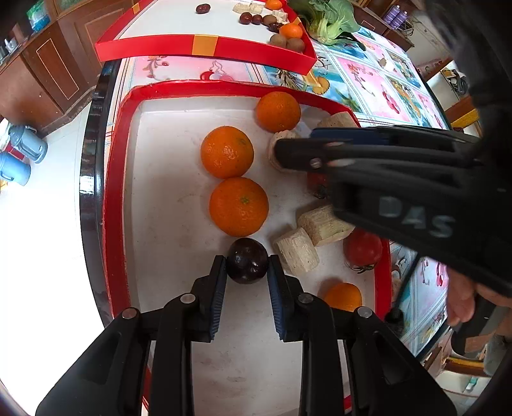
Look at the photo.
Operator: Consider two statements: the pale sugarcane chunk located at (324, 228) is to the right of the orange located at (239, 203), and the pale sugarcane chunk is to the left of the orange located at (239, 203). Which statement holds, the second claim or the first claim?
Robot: The first claim.
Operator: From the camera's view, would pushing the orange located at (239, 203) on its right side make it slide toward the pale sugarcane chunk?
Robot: No.
